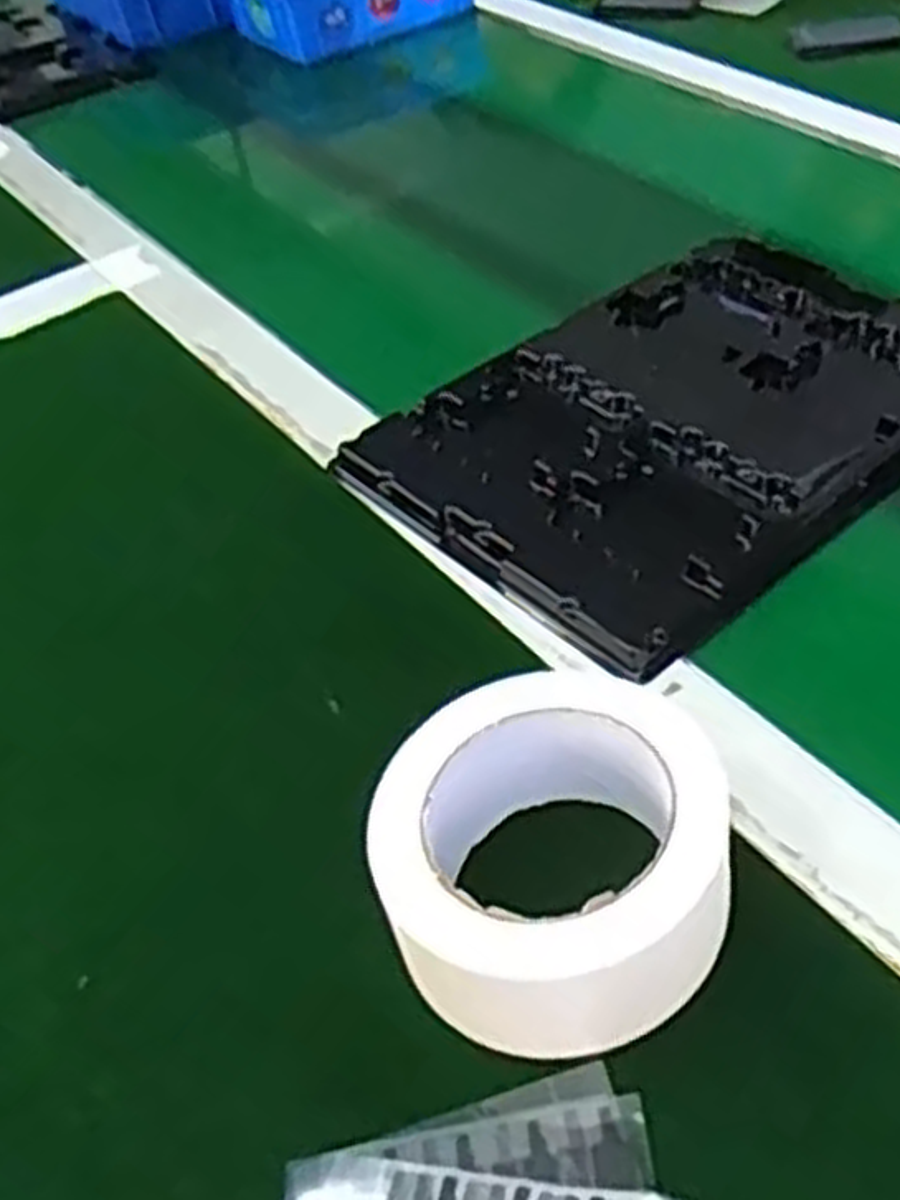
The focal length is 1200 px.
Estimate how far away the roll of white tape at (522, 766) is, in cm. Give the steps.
Endpoints: (547, 671), (547, 1060)
Physical size ≈ 12.8 cm
Apparent size = 1060 − 671 = 389 px
Distance from the camera = focal length × physical size ÷ apparent size = 1200 × 12.8 ÷ 389 = 39.5 cm
